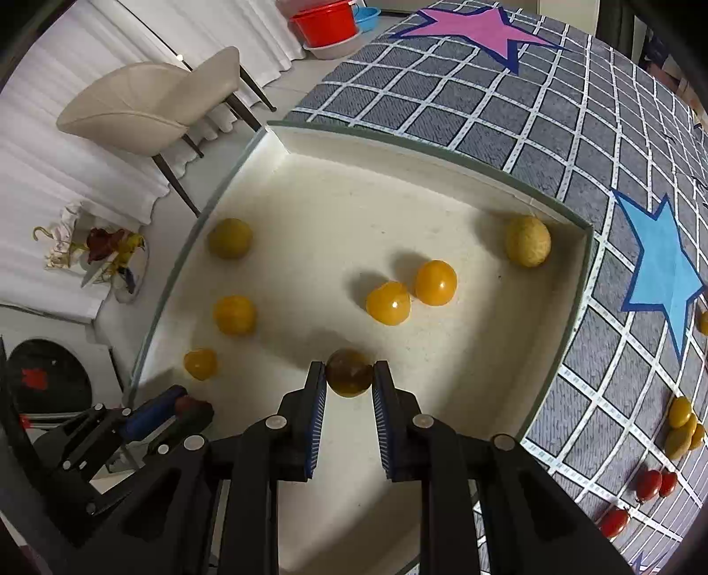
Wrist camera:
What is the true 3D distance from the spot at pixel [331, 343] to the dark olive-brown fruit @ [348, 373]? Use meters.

0.031 meters

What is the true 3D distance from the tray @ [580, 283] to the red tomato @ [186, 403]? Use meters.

0.227 meters

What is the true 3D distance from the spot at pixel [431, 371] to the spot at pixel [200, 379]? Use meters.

0.142 meters

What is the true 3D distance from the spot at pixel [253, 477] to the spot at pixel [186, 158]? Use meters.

1.557 meters

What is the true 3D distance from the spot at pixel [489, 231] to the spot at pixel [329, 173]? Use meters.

0.109 meters

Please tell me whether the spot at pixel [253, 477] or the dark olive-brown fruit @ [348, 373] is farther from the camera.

the dark olive-brown fruit @ [348, 373]

